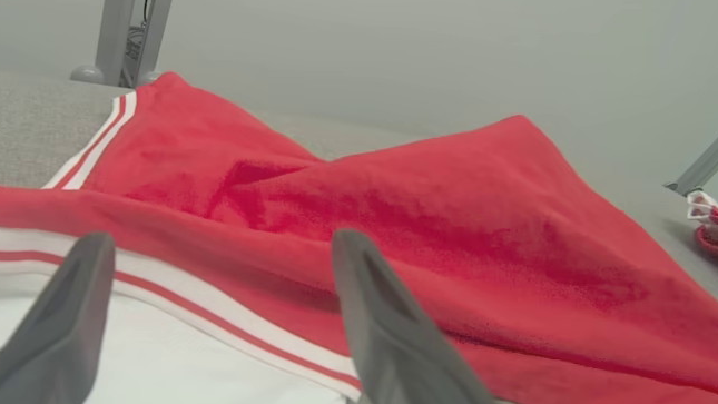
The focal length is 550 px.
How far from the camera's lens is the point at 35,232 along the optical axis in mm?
169

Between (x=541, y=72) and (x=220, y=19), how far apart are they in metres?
0.474

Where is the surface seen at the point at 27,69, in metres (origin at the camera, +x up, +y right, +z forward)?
(0.154, -0.375, 0.563)

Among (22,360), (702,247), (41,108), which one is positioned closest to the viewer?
(22,360)

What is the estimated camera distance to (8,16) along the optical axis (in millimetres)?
518

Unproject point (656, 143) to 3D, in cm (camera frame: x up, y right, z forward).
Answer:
(9.9, 49.3, 104.9)

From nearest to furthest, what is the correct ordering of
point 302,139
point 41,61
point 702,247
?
point 302,139
point 702,247
point 41,61

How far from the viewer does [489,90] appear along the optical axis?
2.774 feet

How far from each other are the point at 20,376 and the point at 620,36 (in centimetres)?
93.1

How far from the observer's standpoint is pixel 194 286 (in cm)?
20.4

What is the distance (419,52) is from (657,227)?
0.371 m

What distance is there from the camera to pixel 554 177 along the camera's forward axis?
31.3cm

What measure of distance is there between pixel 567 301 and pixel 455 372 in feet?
0.737

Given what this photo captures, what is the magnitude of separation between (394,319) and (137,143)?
211 mm

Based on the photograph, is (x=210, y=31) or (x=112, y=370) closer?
(x=112, y=370)

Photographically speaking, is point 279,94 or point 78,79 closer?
point 78,79

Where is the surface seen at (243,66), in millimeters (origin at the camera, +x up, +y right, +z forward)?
(172, -144, 680)

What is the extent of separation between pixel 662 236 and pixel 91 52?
1.918ft

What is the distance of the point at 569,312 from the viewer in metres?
0.281

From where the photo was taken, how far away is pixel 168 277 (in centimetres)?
20.1

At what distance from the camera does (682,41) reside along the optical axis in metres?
0.912

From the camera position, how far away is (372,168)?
0.265 m

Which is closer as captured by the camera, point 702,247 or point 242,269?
point 242,269
